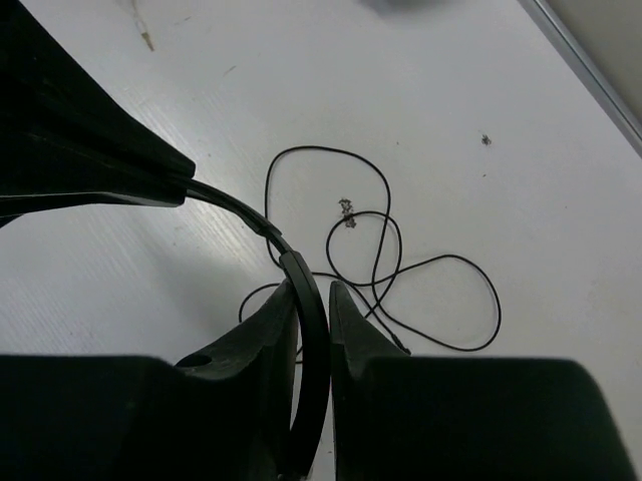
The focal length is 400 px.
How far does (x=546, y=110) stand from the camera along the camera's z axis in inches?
16.63

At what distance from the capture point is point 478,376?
0.033m

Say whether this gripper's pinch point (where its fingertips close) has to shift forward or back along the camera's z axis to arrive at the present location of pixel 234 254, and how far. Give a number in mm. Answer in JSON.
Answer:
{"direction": "forward", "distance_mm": 195}

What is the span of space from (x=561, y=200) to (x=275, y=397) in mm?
421

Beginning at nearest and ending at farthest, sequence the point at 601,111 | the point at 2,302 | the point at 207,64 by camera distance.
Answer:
the point at 2,302 → the point at 207,64 → the point at 601,111

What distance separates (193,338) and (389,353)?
0.288 meters

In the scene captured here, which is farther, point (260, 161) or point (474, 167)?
point (474, 167)

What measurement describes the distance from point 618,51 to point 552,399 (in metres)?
0.553

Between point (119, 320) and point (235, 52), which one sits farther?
point (235, 52)

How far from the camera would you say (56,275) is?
12.52 inches

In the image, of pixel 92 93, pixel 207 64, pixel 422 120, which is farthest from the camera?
pixel 422 120

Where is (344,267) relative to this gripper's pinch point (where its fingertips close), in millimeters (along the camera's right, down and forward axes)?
(19, 8, 211)

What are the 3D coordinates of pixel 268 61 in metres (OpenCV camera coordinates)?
(-0.059, -0.169, 0.376)

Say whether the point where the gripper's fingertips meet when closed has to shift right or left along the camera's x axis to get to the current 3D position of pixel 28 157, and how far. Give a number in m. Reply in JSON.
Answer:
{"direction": "left", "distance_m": 0.061}

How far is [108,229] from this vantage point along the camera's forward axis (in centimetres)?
33.0

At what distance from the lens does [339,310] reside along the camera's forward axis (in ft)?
0.355

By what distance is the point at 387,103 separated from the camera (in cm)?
39.1

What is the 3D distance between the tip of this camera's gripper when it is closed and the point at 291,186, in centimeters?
22.5

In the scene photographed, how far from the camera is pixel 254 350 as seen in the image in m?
0.081

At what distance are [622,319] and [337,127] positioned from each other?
1.151 feet

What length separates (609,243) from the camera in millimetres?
412

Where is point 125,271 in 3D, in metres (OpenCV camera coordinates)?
(-0.171, 0.028, 0.327)

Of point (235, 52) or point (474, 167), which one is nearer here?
point (235, 52)

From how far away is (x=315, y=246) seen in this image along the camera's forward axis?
358 mm

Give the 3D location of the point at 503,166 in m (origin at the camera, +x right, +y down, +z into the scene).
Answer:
(0.178, -0.073, 0.403)

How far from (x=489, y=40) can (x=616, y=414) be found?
406 millimetres

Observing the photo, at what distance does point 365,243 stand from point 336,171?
0.237 ft
